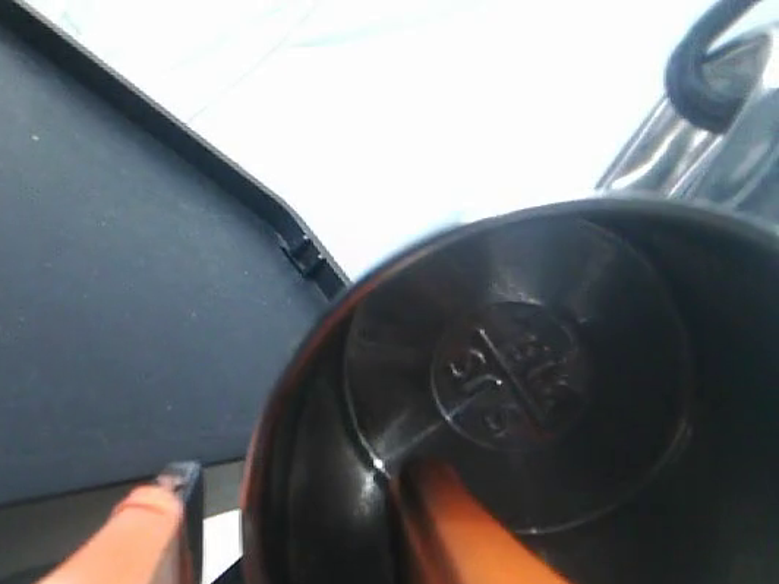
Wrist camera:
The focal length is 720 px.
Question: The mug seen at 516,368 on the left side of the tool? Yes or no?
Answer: No

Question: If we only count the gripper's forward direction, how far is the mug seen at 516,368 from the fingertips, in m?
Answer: 0.017 m

